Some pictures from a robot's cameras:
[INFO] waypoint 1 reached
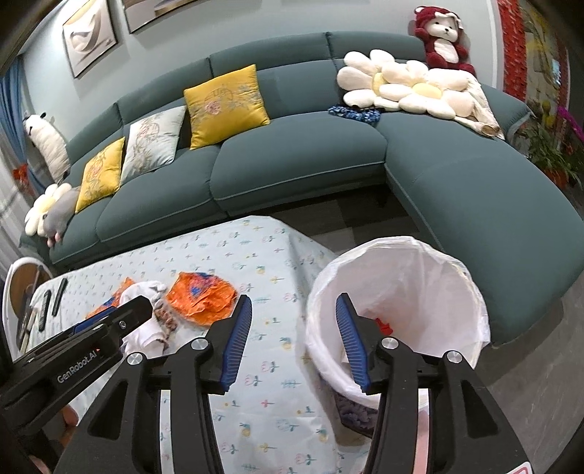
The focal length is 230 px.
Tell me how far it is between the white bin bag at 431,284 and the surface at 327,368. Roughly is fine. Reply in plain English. The distance is about 0.24m.
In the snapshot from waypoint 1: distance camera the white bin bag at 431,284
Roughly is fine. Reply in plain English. It's about 0.33m away.
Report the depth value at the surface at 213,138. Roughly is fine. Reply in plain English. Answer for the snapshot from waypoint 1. Depth: 1.00m.
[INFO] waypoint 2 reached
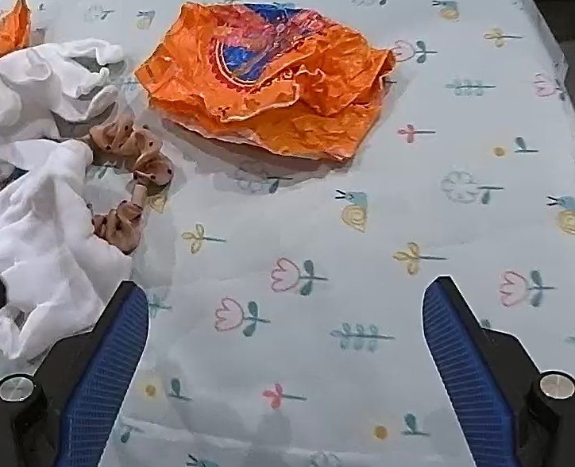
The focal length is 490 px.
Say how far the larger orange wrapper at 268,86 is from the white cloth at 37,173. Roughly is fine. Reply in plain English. 0.12m
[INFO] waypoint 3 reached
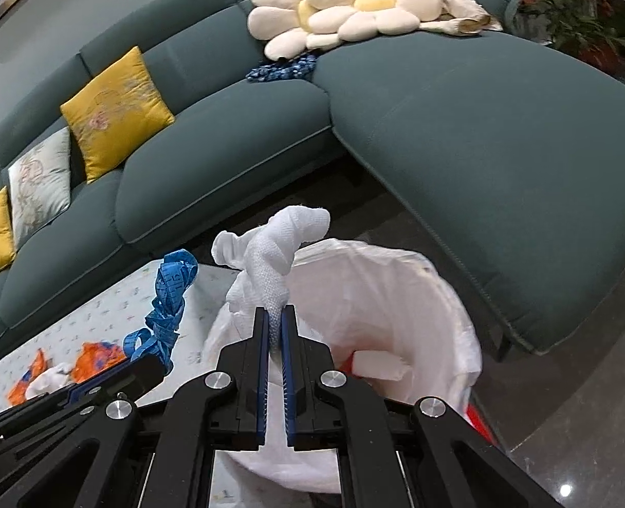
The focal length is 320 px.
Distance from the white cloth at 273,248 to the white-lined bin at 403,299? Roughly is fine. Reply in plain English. I'd say 0.25m.
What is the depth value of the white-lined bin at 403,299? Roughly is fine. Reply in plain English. It's 0.35m away.
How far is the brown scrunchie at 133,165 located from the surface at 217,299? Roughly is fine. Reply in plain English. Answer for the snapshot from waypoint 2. Best guess: 0.09m.
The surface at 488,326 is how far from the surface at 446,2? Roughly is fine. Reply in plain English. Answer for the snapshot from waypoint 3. About 1.01m, straight-line.
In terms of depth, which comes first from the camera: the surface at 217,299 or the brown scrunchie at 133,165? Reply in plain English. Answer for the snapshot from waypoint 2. That would be the surface at 217,299.
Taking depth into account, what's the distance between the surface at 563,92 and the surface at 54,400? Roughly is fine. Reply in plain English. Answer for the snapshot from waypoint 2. About 0.26m apart.
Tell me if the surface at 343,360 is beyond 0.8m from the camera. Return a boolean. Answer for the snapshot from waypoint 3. false
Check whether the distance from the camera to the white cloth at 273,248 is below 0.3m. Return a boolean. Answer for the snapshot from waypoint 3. true
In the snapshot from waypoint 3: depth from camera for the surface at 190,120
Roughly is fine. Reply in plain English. About 0.91m from the camera.
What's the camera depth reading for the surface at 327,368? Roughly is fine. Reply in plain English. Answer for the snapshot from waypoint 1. The surface at 327,368 sits about 0.22m away.
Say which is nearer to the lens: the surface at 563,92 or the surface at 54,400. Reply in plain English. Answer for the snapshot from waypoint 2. The surface at 54,400, I think.
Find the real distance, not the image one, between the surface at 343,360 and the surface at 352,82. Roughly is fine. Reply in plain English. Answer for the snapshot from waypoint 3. ~0.66m
